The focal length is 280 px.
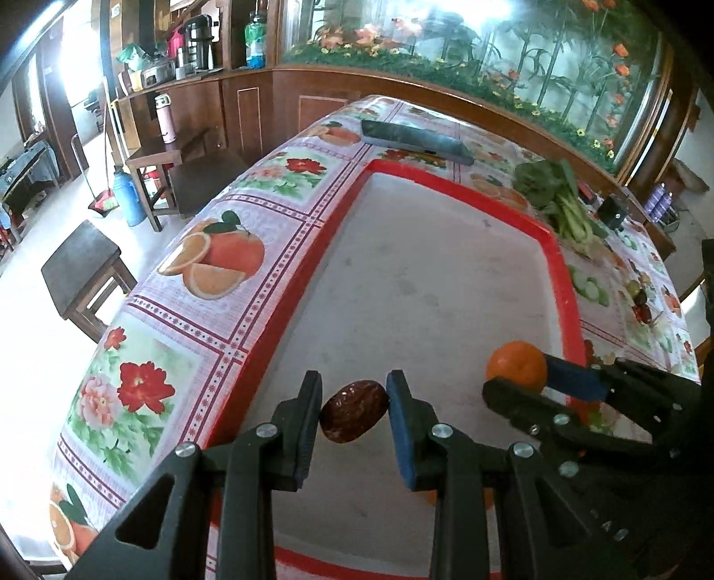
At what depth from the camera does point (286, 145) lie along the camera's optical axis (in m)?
0.288

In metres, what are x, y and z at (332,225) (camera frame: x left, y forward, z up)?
(0.014, 0.185, 0.057)

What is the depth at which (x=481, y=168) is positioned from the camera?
1.096ft

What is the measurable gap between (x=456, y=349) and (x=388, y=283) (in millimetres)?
65

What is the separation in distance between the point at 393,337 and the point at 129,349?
171 millimetres

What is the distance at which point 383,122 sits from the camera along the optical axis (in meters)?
0.347

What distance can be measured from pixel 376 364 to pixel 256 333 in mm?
73

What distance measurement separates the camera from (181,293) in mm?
157

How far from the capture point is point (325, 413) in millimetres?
107

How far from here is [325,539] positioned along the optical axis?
99 mm

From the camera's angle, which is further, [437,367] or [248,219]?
[248,219]

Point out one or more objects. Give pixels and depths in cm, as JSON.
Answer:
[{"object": "tray", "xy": [554, 250], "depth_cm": 21.1}, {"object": "date", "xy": [354, 411], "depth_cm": 10.4}, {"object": "phone", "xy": [415, 143], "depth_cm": 31.9}]

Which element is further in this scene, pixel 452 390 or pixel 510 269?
pixel 510 269

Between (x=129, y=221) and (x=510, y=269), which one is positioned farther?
(x=129, y=221)

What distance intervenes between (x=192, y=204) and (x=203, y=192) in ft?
0.191

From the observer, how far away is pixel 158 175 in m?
1.059

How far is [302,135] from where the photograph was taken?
304 millimetres

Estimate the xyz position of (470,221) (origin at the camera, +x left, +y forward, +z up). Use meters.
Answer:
(-0.116, 0.245, 0.086)
